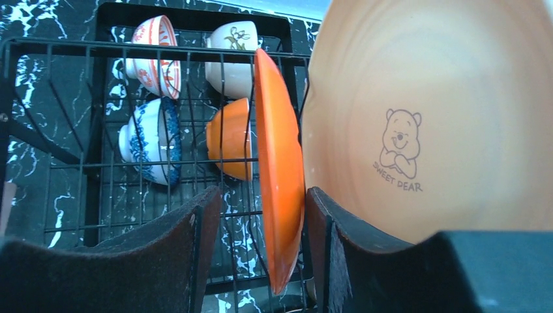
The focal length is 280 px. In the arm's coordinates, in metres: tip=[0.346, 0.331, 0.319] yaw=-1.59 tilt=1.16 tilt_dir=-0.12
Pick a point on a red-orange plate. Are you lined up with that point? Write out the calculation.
Red-orange plate: at (279, 169)
Where the gripper would land if it went straight down: (262, 192)
Gap right in the picture ≈ 0.004 m
Gap up in the picture ≈ 0.006 m
Picture right, in the arm's axes = (cos(yaw), sin(yaw)) = (cos(-1.59), sin(-1.59)) = (-0.019, -1.000)
Picture up, in the arm's axes = (-sin(yaw), cos(yaw)) = (1.000, -0.019)
Move = gap right · picture right + gap up · picture up = 0.004 · (-0.019, -1.000) + 0.006 · (1.000, -0.019) = (0.006, -0.004) m
New position = tip + move = (0.346, 0.331) + (0.006, -0.004) = (0.352, 0.327) m
Length of the move = √(0.006² + (-0.004)²) = 0.007 m
Lined up (within 0.02 m)? 0.007 < 0.02, so yes
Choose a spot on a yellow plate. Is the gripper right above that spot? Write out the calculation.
Yellow plate: at (424, 117)
Where the gripper would land if it went straight down: (262, 192)
Gap right in the picture ≈ 0.076 m
Gap up in the picture ≈ 0.033 m
Picture right, in the arm's axes = (cos(yaw), sin(yaw)) = (cos(-1.59), sin(-1.59)) = (-0.019, -1.000)
Picture up, in the arm's axes = (-sin(yaw), cos(yaw)) = (1.000, -0.019)
Move = gap right · picture right + gap up · picture up = 0.076 · (-0.019, -1.000) + 0.033 · (1.000, -0.019) = (0.032, -0.077) m
New position = tip + move = (0.346, 0.331) + (0.032, -0.077) = (0.378, 0.254) m
Length of the move = √(0.032² + (-0.077)²) = 0.083 m
Lined up (within 0.02 m)? 0.083 ≥ 0.02, so no
